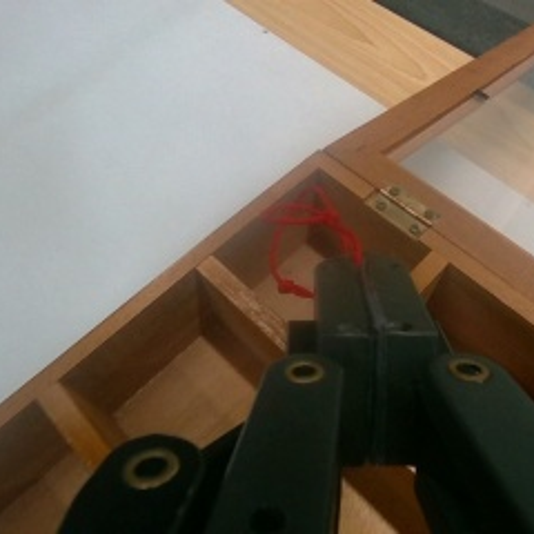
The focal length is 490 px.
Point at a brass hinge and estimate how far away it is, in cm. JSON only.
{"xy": [410, 216], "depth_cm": 18.0}
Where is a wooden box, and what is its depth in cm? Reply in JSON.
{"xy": [159, 372], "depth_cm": 19.9}
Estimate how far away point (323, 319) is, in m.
0.09
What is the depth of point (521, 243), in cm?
24.0
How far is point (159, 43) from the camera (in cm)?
30.8
